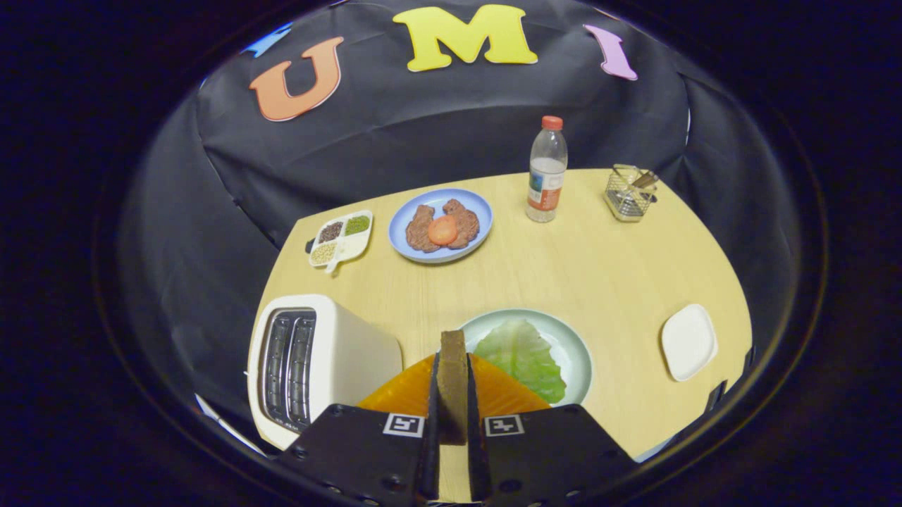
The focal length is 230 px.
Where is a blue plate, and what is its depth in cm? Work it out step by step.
Location: (433, 198)
Endpoints: (389, 225), (491, 225)
Apparent span = 491 - 389 = 102 px
Real span ≈ 20.6 cm
Depth = focal length * real span / apparent span = 230 * 20.6 / 102 = 46.5 cm
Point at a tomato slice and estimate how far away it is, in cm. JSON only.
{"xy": [442, 227], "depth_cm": 41.9}
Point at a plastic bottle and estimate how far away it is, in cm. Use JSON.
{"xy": [550, 145], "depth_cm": 28.8}
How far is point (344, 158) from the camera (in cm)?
54.1
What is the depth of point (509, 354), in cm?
24.6
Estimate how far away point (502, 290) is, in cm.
34.6
